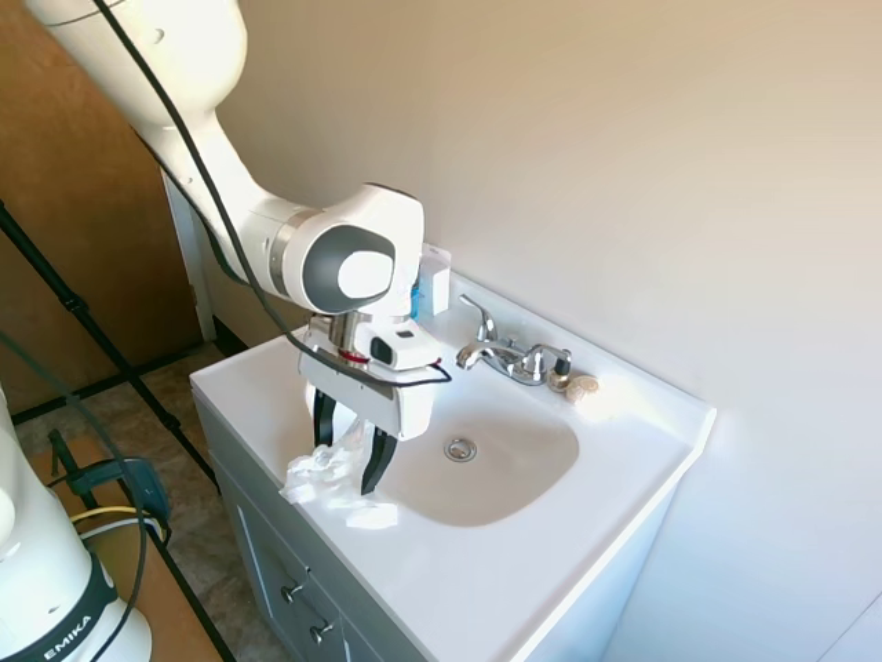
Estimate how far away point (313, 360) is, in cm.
66.3
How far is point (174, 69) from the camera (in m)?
0.320
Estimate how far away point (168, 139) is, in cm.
41.3
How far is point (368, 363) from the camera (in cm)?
57.8
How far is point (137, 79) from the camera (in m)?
0.320
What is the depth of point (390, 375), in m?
0.559
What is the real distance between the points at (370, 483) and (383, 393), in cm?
11.9
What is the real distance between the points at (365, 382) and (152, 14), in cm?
39.1
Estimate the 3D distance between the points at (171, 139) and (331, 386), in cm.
32.1
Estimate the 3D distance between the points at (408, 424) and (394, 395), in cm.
3.4
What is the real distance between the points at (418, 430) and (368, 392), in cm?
7.2
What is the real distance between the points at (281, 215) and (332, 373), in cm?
20.8
